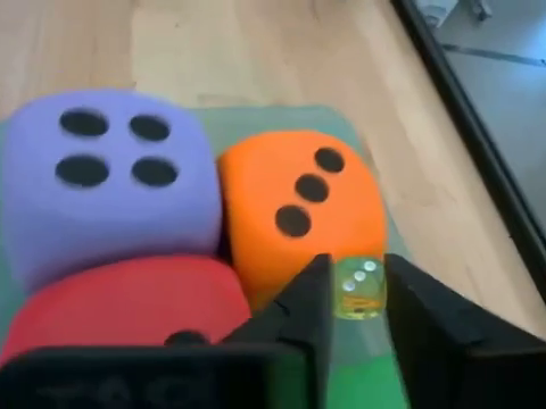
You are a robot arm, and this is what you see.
(1) If the small translucent yellow die at (360, 289) were moved to exactly where the orange die at (300, 205) is, would it look smaller in the photo?
Solution: yes
(2) A gripper starting at the camera moves straight at a fixed speed. Which of the small translucent yellow die at (360, 289) or the green die at (370, 381) takes more time to reach?
Solution: the green die
